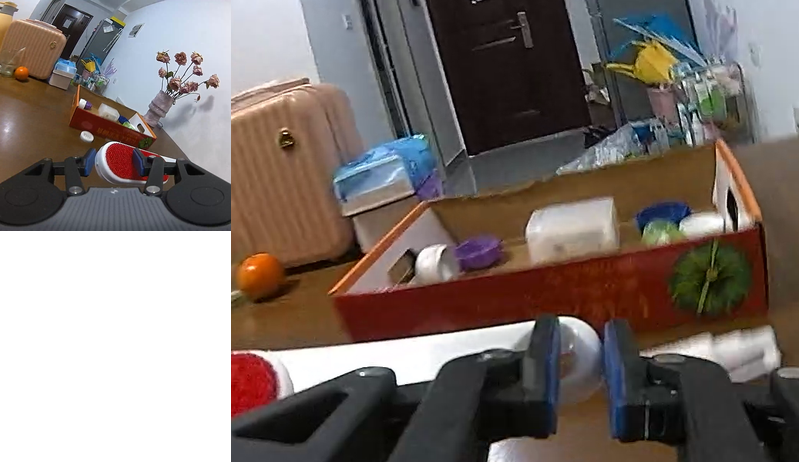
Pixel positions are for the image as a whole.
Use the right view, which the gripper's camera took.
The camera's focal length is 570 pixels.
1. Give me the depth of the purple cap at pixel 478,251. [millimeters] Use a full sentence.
The purple cap at pixel 478,251 is at a depth of 611 mm.
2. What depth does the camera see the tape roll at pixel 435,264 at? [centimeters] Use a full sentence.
From where the picture was taken, the tape roll at pixel 435,264 is about 54.5 cm away.
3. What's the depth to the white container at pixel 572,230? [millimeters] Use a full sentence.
Relative to the camera, the white container at pixel 572,230 sits at a depth of 532 mm.
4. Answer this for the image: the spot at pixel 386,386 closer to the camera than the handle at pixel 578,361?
Yes.
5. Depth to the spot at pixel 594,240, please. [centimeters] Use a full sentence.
The distance between the lens and the spot at pixel 594,240 is 52.9 cm.
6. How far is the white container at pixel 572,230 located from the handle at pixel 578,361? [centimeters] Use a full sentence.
The segment joining the white container at pixel 572,230 and the handle at pixel 578,361 has a length of 39.4 cm.
